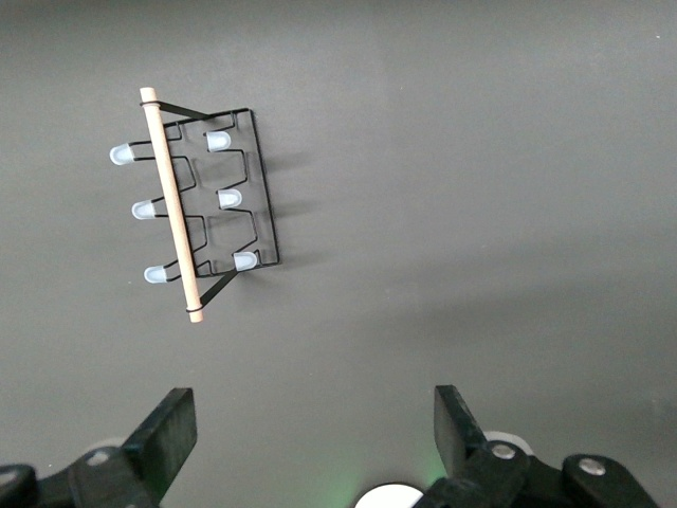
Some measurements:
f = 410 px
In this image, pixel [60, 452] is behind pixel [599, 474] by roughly 61cm.
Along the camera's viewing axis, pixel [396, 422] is 68cm out.
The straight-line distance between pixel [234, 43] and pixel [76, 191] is 32cm.
